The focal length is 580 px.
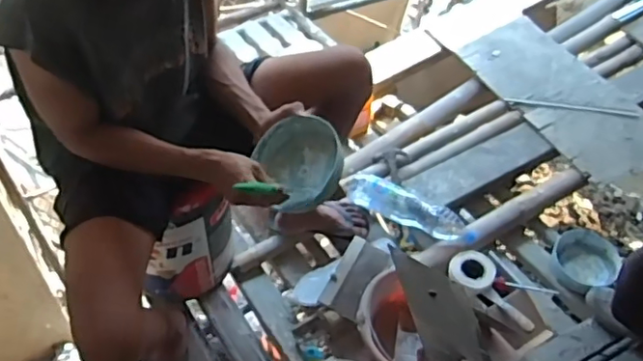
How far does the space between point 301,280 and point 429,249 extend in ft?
1.10

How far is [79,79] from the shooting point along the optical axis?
0.89 metres

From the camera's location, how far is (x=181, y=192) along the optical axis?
1.14 meters

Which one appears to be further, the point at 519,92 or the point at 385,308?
the point at 519,92

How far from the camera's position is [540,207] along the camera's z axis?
1625 millimetres

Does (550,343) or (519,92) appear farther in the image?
(519,92)

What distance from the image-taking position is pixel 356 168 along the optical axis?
1618 mm

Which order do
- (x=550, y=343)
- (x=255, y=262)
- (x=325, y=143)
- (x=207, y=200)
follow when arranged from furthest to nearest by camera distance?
(x=255, y=262) → (x=550, y=343) → (x=207, y=200) → (x=325, y=143)

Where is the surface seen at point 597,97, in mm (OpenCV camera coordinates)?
(853, -258, 1788)

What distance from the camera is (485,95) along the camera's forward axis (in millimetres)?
1843

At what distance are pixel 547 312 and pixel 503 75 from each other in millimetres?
777

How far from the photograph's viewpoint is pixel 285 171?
1061 mm

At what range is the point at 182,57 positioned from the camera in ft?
3.41

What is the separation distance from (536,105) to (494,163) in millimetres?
260

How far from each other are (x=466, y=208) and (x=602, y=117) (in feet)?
1.80

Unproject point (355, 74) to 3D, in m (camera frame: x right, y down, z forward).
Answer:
(0.074, -0.229, 1.250)

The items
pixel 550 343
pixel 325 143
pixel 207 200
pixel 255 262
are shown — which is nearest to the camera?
pixel 325 143

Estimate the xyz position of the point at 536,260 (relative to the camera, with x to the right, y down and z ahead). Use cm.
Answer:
(56.8, 21.1, 152.8)

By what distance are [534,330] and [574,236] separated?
0.36m

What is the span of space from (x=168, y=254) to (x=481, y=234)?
77.4cm

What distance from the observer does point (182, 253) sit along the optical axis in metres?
1.27

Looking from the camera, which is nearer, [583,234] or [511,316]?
[511,316]

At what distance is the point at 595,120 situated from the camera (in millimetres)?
1749
